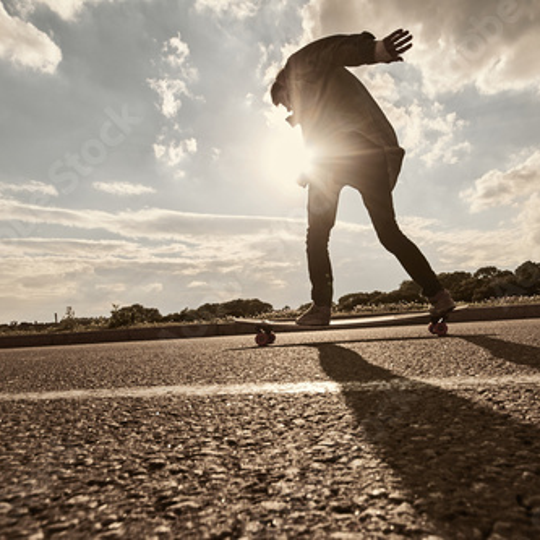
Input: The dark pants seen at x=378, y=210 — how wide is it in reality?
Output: 0.37 meters
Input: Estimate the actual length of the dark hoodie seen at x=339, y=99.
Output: 0.69 meters
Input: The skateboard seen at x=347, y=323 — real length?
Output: 1.06 meters
